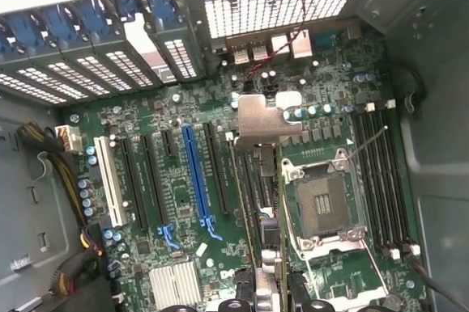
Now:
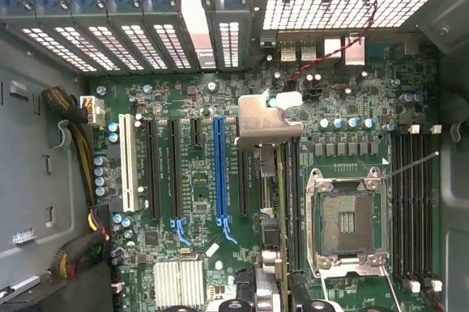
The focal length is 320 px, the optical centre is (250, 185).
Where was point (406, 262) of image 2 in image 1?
[384, 232]
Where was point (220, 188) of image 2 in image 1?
[199, 191]
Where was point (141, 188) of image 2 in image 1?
[125, 203]
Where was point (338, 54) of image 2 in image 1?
[286, 49]
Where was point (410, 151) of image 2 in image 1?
[371, 128]
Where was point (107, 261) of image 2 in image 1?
[105, 275]
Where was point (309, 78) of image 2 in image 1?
[264, 75]
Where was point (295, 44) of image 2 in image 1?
[246, 47]
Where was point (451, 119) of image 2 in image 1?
[404, 92]
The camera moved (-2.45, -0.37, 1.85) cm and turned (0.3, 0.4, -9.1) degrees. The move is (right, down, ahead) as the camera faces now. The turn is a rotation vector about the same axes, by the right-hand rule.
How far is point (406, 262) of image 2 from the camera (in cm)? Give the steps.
Same point in image 1: (384, 232)
Lens distortion: small
Corrected for the turn = (384, 232) rotated by (-0.3, -0.4, 9.1) degrees = (372, 254)
Shift in x = 372 - 406 = -34 px
Pixels from centre = 372 - 250 = 122 px
Depth = (focal length * move right - pixels from centre * move ahead) / shift = (320 * (-2.45) - 122 * 1.85) / (-34) = (-784 - 225.7) / (-34) = -1009.7 / (-34) = 29.7 cm
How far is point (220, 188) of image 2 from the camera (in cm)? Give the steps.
Same point in image 1: (199, 191)
Lens distortion: small
Corrected for the turn = (199, 191) rotated by (-0.3, -0.4, 9.1) degrees = (196, 184)
Shift in x = 196 - 220 = -24 px
Pixels from centre = 196 - 250 = -54 px
Depth = (focal length * move right - pixels from centre * move ahead) / shift = (320 * (-2.45) - (-54) * 1.85) / (-24) = (-784 - (-99.9)) / (-24) = -684.1 / (-24) = 28.5 cm
